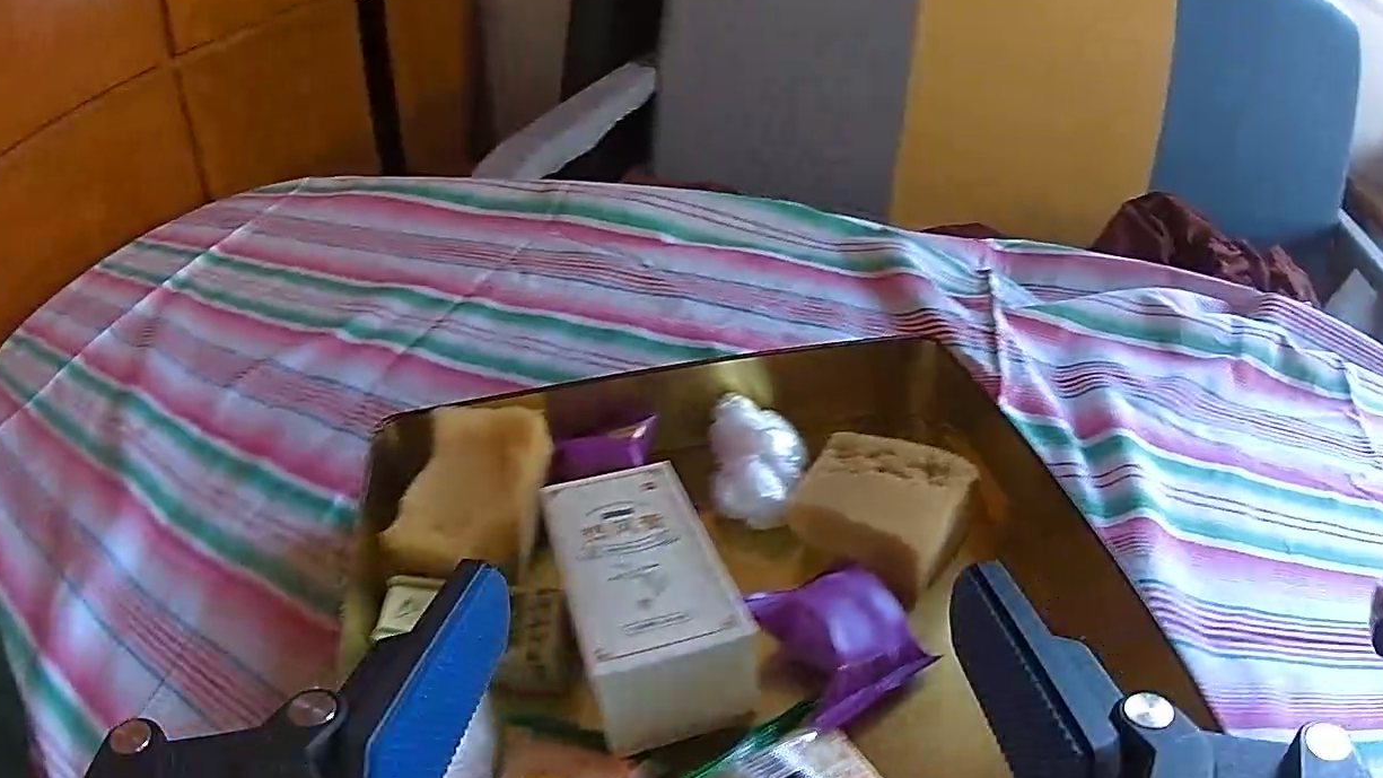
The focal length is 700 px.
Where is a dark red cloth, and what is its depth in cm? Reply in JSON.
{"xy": [1193, 250], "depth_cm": 62.9}
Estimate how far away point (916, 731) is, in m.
0.234
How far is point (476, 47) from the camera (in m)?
1.319
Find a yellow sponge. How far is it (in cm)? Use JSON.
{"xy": [884, 510], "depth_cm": 26.7}
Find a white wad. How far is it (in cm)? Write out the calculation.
Location: (753, 451)
Edge pixels: (724, 518), (772, 410)
Span in pixels = √((772 - 724)² + (518 - 410)²) = 118 px
Actual span ≈ 5.4 cm
Depth = focal length × actual span / span in pixels = 700 × 5.4 / 118 = 32.0 cm
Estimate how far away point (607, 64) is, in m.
1.069
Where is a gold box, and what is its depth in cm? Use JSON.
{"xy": [1082, 525], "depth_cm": 24.8}
